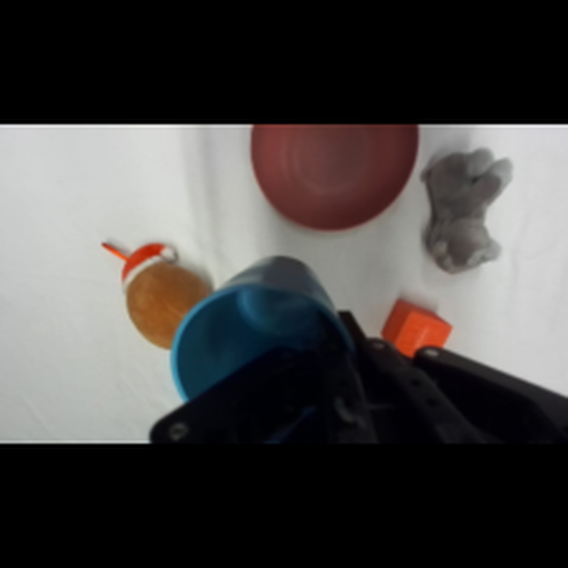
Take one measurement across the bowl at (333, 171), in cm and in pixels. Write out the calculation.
True size ≈ 17.0 cm
Opposite edges: (257, 177), (406, 177)
Size in the image = 406 - 257 = 149 px
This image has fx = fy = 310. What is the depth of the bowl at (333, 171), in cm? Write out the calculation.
Distance = focal length · true size / size in the image = 310 · 17.0 / 149 = 35.4 cm
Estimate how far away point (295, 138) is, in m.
0.38
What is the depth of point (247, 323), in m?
0.19
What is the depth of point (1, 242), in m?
0.43
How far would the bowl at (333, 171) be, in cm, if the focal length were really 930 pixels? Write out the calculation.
Distance = focal length · true size / size in the image = 930 · 17.0 / 149 = 106.1 cm
